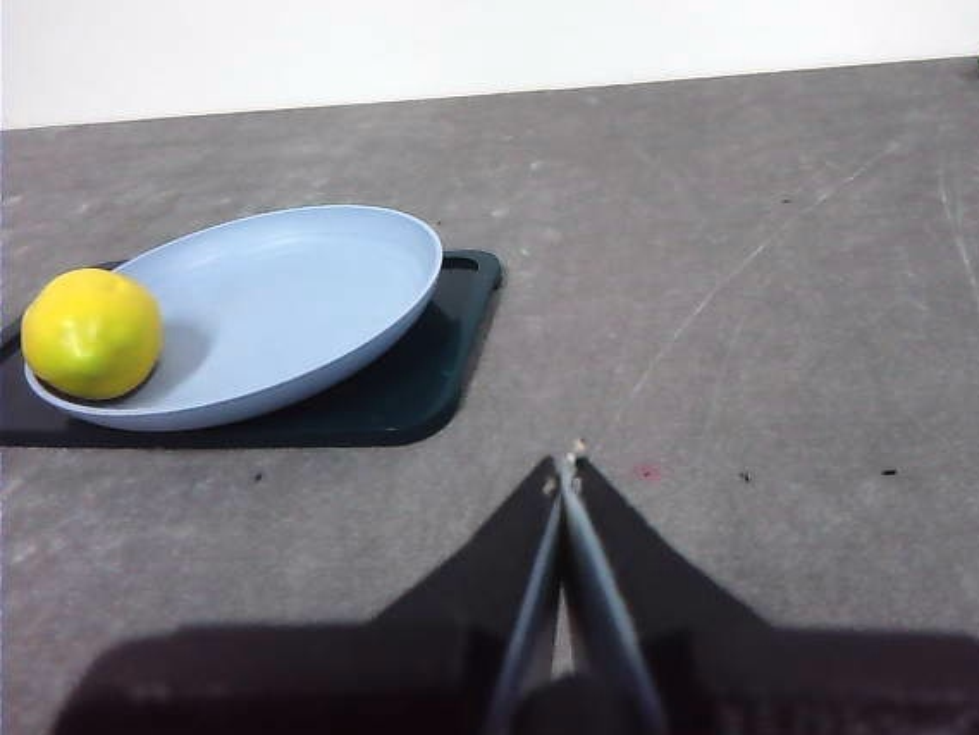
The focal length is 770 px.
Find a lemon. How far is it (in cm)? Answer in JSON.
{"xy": [93, 333], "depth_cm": 33.2}
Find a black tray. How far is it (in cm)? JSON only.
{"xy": [403, 398], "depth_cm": 34.9}
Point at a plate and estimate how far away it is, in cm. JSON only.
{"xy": [281, 302], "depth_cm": 42.3}
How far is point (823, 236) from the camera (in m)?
0.451
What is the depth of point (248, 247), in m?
0.461
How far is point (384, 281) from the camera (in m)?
0.422
